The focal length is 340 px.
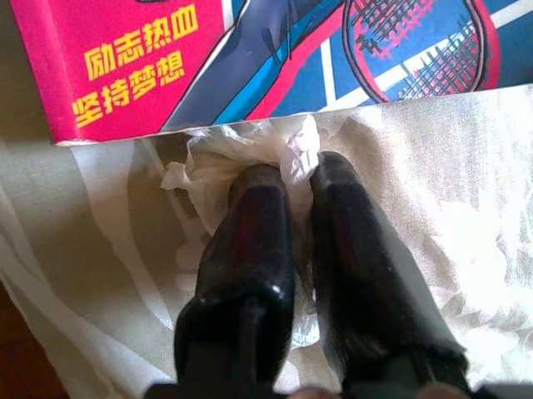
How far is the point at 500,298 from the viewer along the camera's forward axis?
0.127 m

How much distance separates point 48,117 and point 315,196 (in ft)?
0.214

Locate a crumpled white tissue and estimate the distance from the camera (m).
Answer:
[213,166], 0.095 m

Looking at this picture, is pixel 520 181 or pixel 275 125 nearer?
pixel 275 125

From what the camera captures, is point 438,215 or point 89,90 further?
point 438,215

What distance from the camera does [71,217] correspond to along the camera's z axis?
0.308 feet

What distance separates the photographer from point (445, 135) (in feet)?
0.376

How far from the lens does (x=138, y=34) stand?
0.077m

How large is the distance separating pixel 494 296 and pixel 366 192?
0.291 feet

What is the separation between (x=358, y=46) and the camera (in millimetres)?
91

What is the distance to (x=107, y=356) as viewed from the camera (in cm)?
10.3

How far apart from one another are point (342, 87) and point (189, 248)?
64 millimetres

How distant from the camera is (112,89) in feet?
0.258

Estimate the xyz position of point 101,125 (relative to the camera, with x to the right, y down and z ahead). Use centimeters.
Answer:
(-4.0, -1.7, 8.0)

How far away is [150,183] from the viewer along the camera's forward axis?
0.312 feet

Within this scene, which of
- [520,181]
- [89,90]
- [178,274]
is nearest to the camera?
[89,90]

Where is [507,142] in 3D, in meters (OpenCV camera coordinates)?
(0.087, -0.019, 0.119)

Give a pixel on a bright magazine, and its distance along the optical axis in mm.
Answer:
(250,59), 83 mm

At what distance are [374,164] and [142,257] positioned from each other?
0.078 meters
